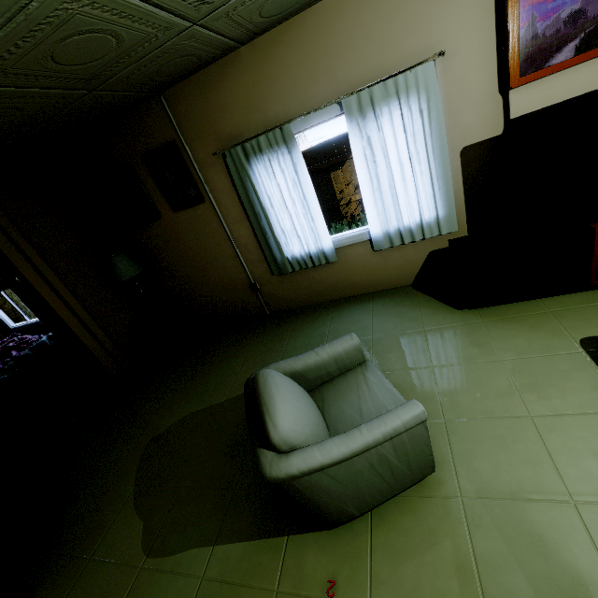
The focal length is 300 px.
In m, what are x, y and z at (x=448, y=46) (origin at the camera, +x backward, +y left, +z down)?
(-2.44, -1.21, -2.06)

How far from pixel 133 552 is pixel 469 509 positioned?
2198 millimetres

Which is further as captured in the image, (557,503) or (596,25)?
(596,25)

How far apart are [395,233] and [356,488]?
255 cm

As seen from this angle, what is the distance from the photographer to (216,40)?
7.73ft

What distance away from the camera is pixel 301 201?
3.31 metres

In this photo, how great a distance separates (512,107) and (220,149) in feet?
8.97

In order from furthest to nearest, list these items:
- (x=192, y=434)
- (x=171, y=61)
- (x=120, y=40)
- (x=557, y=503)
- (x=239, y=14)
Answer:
(x=192, y=434) → (x=171, y=61) → (x=239, y=14) → (x=120, y=40) → (x=557, y=503)

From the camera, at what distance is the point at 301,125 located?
2.95m

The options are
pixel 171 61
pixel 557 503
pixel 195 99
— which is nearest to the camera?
pixel 557 503

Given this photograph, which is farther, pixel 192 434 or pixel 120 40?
pixel 192 434

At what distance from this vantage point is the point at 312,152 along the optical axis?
7496mm

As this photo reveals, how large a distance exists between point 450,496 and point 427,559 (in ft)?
1.12

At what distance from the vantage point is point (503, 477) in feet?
5.48

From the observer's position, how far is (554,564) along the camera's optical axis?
1.33m

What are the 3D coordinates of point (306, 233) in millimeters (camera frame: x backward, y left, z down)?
(-3498, -93, -771)

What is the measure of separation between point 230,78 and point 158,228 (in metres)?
1.99

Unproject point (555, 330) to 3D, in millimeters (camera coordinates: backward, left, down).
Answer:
(-2357, -2022, 247)

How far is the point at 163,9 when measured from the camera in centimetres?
167

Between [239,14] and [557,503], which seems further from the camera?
[239,14]

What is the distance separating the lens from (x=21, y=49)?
1.50m

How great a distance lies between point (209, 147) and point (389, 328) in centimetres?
273

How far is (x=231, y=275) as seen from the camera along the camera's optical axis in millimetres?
4109
